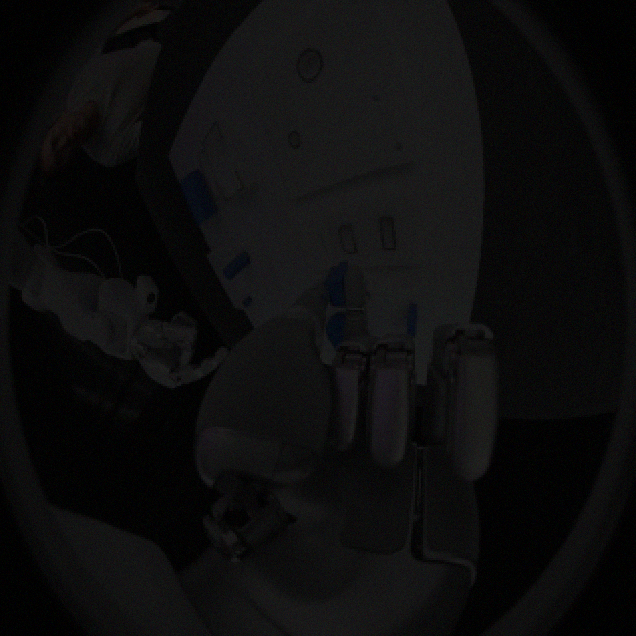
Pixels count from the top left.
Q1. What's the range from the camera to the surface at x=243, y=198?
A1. 7.4 inches

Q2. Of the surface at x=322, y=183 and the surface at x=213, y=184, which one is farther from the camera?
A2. The surface at x=213, y=184

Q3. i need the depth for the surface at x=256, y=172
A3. 6.3 inches

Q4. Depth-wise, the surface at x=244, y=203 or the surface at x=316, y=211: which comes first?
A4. The surface at x=316, y=211

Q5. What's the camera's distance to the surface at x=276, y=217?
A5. 7.2 inches

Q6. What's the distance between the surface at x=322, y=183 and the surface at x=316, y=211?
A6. 1.0 inches

